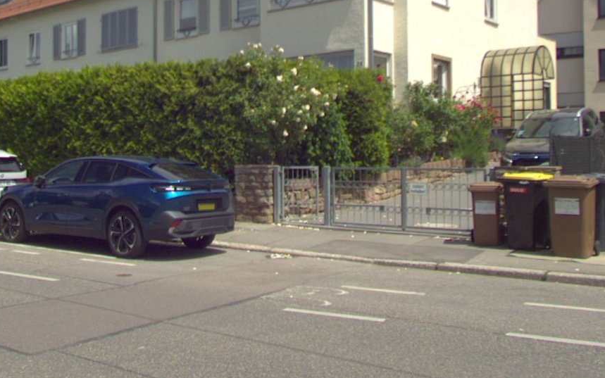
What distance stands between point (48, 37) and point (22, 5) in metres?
2.98

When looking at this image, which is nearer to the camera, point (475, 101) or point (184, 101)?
point (184, 101)

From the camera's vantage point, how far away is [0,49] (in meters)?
32.9

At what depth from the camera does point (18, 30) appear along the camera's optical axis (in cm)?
3145

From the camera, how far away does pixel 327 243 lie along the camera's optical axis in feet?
38.1

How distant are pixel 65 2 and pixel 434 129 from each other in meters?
17.5

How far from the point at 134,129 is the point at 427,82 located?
941 cm

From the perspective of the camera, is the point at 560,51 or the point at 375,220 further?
the point at 560,51

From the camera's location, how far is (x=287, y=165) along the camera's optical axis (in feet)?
49.1

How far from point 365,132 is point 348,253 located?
626cm

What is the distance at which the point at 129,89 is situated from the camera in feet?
49.2

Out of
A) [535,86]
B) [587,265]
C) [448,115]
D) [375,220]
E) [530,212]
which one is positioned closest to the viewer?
[587,265]

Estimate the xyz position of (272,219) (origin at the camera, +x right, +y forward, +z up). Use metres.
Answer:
(-0.58, 13.49, -0.55)

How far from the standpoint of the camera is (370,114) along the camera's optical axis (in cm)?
1634

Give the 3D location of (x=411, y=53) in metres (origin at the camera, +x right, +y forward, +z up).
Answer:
(3.00, 20.03, 3.71)

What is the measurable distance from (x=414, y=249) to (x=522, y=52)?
1468 centimetres

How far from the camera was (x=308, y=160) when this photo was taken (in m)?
14.7

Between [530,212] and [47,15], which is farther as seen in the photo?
[47,15]

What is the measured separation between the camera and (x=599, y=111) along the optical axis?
32977 millimetres

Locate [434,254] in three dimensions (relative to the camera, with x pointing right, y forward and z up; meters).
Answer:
(1.85, 10.53, -0.89)

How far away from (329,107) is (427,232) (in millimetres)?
3758

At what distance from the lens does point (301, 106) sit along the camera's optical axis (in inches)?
554

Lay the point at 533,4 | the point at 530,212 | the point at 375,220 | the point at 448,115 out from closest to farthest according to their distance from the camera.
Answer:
the point at 530,212 < the point at 375,220 < the point at 448,115 < the point at 533,4
